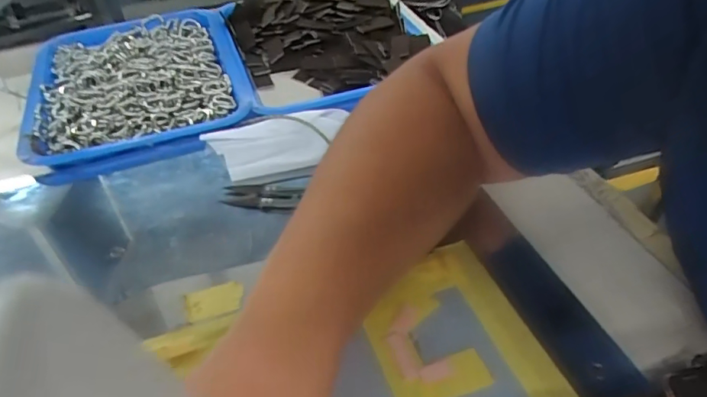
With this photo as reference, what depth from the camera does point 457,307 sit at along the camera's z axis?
1.065 ft

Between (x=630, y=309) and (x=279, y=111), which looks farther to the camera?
(x=279, y=111)

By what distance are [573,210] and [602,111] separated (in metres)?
0.130

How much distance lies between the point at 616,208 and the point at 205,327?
33.6 cm

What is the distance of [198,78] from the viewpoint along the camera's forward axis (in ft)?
1.753

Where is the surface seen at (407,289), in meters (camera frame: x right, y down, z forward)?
(0.036, 0.063, 0.337)

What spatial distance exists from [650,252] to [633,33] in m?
0.197

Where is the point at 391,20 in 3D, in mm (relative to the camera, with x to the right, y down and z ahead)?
(43, -210, 587)

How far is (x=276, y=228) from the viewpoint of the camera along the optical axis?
0.383m

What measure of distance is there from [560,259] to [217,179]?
28.5 cm

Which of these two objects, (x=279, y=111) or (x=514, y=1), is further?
(x=279, y=111)

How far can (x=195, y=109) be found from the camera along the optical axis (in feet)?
1.643

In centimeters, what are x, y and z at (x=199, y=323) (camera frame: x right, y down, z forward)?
(-10.3, 8.3, 31.9)

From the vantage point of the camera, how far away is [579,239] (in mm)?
386

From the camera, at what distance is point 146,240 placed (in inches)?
14.78

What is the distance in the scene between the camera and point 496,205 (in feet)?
1.291

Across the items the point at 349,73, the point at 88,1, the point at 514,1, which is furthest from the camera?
the point at 88,1

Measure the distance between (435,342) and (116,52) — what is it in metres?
0.490

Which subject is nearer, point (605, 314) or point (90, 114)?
point (605, 314)

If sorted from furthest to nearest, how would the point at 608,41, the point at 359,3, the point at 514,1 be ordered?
1. the point at 359,3
2. the point at 514,1
3. the point at 608,41

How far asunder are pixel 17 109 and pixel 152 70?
0.154m

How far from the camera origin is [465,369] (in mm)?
295

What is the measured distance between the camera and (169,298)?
33.0 centimetres
